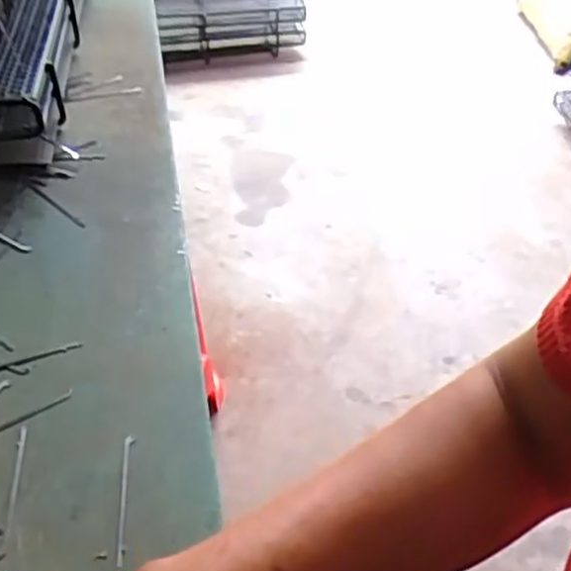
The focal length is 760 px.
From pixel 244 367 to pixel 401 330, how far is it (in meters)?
0.34

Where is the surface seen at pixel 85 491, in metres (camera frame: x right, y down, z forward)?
(-0.143, 0.147, 0.533)

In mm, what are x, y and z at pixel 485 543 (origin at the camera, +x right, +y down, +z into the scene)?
(98, 128, 376)

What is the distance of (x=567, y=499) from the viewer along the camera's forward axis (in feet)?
1.27

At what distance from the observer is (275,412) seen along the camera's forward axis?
138.2cm

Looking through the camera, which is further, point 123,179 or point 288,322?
point 288,322

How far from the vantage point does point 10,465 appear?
550 mm

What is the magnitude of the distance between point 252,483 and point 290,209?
849 millimetres

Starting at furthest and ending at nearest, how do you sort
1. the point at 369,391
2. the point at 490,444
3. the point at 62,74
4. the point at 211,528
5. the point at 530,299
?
1. the point at 530,299
2. the point at 369,391
3. the point at 62,74
4. the point at 211,528
5. the point at 490,444

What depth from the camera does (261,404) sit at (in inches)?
54.91

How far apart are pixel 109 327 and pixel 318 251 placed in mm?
1097

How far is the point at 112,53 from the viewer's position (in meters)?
1.08

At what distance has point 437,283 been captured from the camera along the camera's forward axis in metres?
1.64

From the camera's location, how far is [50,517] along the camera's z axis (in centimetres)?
51.6

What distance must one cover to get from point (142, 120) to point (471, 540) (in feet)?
2.31

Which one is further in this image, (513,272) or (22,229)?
(513,272)

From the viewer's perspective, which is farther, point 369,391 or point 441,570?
point 369,391

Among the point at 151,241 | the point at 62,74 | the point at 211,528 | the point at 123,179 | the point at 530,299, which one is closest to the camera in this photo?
the point at 211,528

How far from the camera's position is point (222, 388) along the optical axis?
4.730 feet

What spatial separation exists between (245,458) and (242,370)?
9.47 inches

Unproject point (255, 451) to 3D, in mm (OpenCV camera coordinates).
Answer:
(-52, 288, 1304)

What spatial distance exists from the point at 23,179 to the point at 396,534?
0.64 metres

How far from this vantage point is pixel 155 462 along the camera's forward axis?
55.6 centimetres
